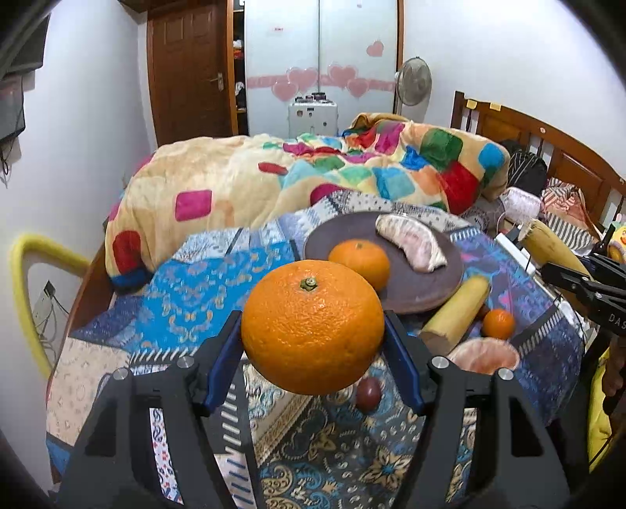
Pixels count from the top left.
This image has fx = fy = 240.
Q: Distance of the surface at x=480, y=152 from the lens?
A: 54.4 centimeters.
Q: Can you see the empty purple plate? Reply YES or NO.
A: NO.
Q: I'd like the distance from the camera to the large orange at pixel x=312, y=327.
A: 8.3 centimeters.
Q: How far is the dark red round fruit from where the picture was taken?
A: 15.1 centimeters.
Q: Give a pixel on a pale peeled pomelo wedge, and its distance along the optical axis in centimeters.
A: x=411, y=243, 28.5 centimeters
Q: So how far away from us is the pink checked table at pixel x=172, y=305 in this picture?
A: Not in the image.
